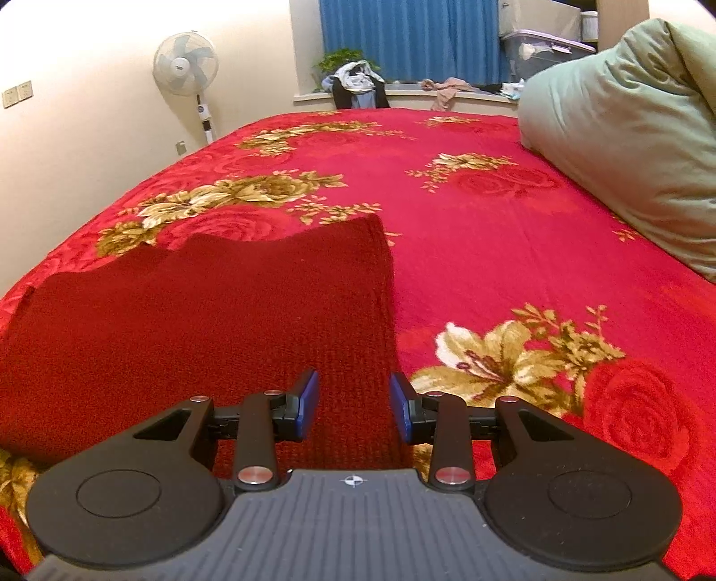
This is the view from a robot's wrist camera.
Operator: The surface at 431,104 is how far from the surface at 419,551? (in centimeters)
Robot: approx. 201.2cm
Operator: What's the camera's distance to the surface at 174,95? (in centimeters)
Robot: approx. 158.4cm
Operator: How far does the surface at 419,551 lie from the point of view of this shot? (in centimeters)
Robot: approx. 3.9cm
Operator: Answer this for the image: the surface at 409,105 closer to the camera than the surface at 571,296? Yes or no?
Robot: no
Operator: Please identify which of the surface at 434,366 and the surface at 506,151 is nearest the camera.
Robot: the surface at 434,366
